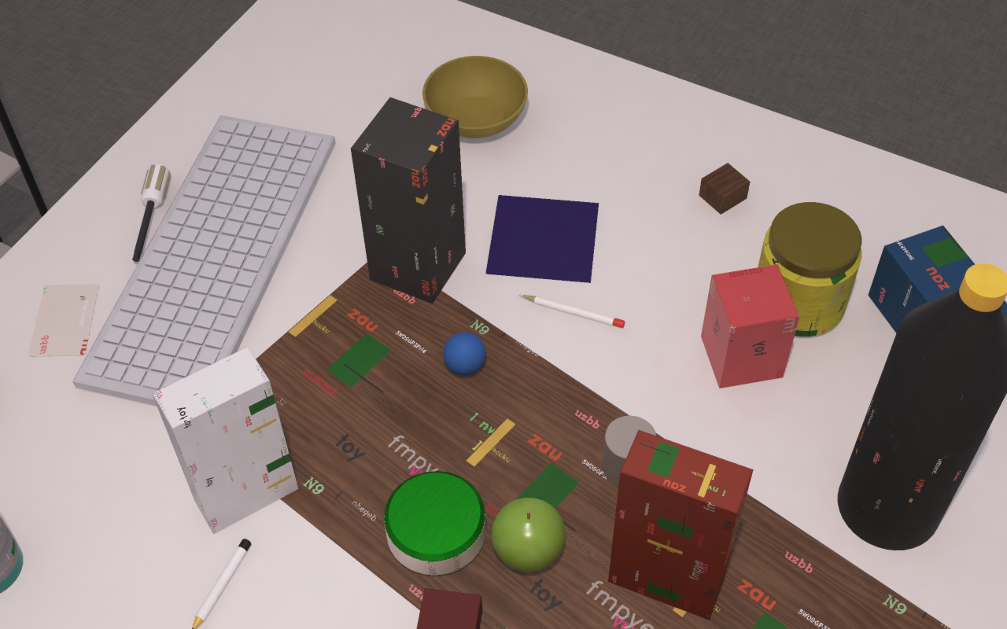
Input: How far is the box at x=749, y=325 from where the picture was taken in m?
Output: 1.16m
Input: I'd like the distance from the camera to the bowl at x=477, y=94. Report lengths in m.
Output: 1.47m
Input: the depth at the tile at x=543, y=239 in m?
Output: 1.35m
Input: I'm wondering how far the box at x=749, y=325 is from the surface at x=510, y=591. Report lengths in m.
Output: 0.31m
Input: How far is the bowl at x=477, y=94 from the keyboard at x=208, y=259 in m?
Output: 0.36m
